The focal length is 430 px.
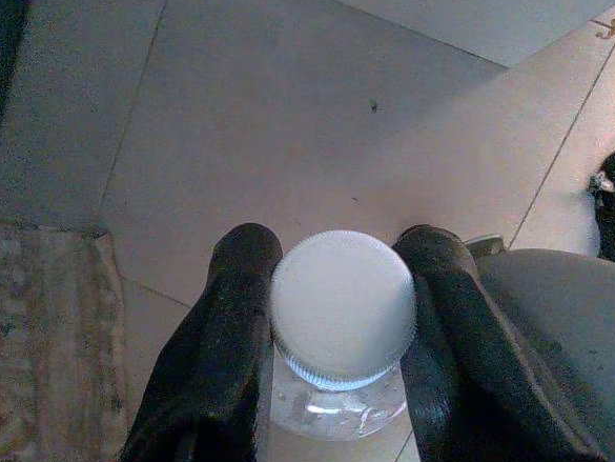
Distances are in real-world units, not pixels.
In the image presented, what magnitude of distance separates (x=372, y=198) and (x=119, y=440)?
0.530 meters

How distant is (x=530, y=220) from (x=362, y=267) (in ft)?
1.903

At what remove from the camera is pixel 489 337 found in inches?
2.51

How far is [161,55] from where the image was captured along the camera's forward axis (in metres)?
0.606

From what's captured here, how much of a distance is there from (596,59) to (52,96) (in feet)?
2.478

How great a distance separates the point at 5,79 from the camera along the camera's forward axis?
2.041ft

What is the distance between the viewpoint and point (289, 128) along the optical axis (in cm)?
59.5

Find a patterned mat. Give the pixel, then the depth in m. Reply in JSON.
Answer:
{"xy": [27, 347], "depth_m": 0.640}

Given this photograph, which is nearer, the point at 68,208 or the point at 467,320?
the point at 467,320

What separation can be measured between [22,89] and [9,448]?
0.549 m

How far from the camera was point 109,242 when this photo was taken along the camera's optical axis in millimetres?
633

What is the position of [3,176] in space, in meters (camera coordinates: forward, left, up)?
(0.638, 0.458, 0.082)

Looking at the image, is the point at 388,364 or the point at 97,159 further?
the point at 97,159

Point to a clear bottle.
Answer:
[341, 384]

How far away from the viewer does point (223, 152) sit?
0.609m

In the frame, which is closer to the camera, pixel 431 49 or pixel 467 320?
pixel 467 320

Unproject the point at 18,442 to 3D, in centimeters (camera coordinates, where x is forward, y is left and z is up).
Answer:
(65.7, 44.8, -32.7)

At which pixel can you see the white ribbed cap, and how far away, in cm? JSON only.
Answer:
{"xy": [343, 300], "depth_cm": 7.9}

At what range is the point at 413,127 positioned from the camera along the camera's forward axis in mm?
577

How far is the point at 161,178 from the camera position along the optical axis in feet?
2.047
